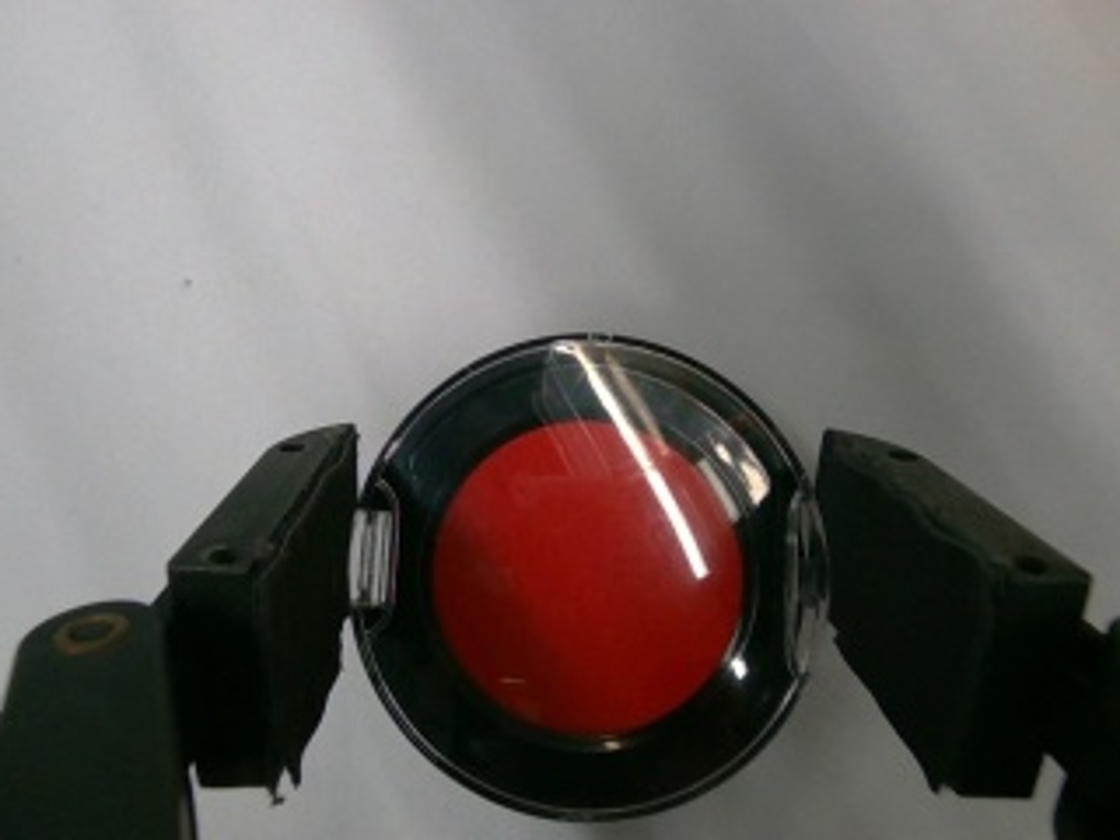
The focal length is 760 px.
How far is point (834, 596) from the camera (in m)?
0.089
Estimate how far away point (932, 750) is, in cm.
7.1
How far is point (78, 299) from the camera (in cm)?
14.4
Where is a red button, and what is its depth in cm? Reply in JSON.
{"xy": [586, 551], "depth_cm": 8.3}
